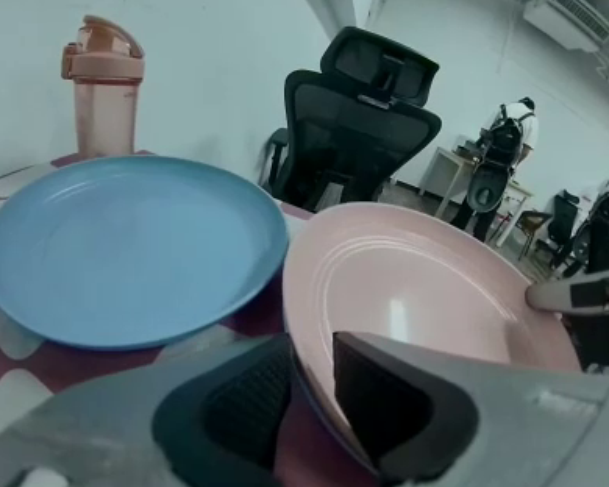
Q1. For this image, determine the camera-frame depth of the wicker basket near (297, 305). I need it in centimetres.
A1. This photo doesn't show any wicker basket.

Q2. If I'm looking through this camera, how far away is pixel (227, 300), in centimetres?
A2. approximately 16.2 cm

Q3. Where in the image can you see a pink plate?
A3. (422, 294)

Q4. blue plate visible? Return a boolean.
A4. true

